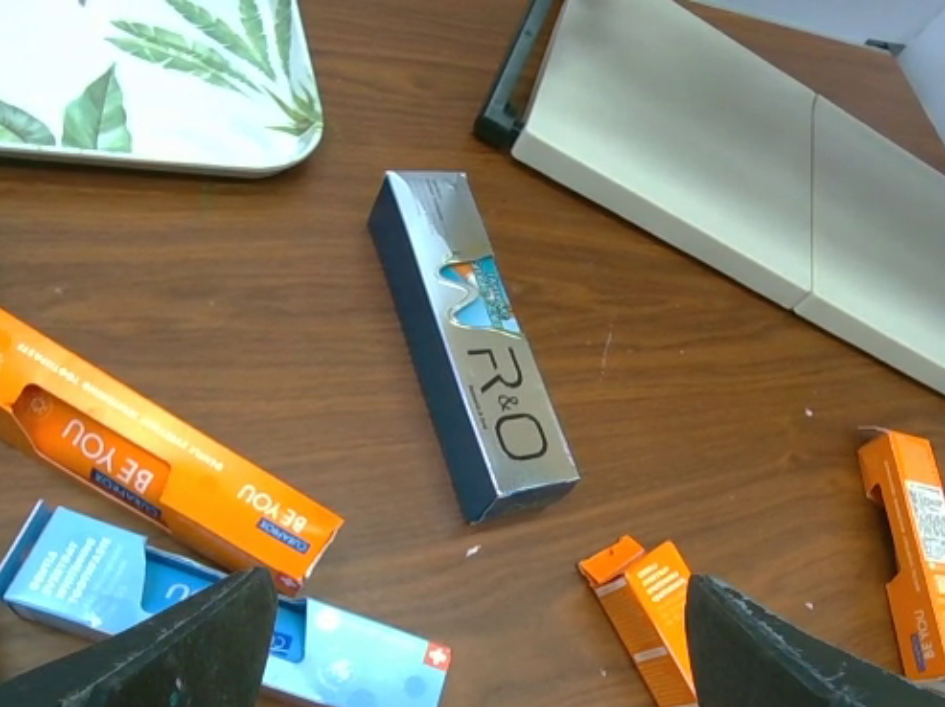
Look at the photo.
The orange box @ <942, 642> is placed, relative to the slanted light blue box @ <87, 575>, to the right in this shot.
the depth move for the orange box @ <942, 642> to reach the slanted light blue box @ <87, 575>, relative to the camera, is closer
